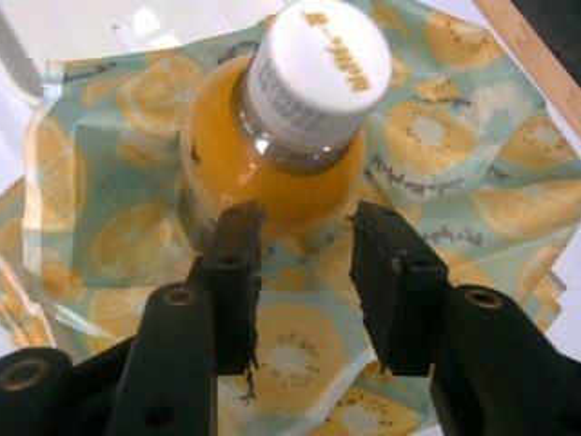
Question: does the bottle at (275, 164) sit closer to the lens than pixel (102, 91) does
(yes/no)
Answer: yes

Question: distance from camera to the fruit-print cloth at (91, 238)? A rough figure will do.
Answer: roughly 18cm

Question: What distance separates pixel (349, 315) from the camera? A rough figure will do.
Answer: roughly 17cm

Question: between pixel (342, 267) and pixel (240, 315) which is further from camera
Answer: pixel (342, 267)

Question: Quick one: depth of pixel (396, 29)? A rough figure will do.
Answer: roughly 24cm

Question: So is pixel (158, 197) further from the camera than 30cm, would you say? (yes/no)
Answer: no

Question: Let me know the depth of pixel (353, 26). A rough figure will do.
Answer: roughly 9cm

